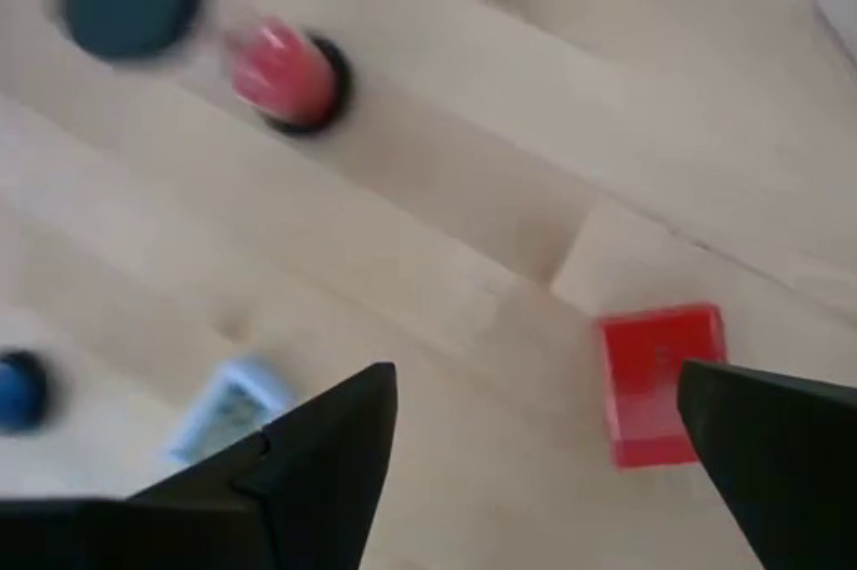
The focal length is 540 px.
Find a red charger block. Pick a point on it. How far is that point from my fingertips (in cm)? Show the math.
Where the fingertips would meet: at (546, 388), depth ≈ 10.9 cm
Red charger block: at (652, 339), depth ≈ 20.9 cm
Ahead = object depth - fingertip depth = 20.9 - 10.9 = 10.0 cm
Right of the fingertips ≈ 5.1 cm
Down from the fingertips ≈ -0.2 cm
Straight-line distance = √(ahead² + right² + down²) = √(10.0² + 5.1² + (-0.2)²) = 11.2 cm
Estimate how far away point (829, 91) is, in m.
0.200
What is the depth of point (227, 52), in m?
0.242
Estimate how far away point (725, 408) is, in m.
0.089
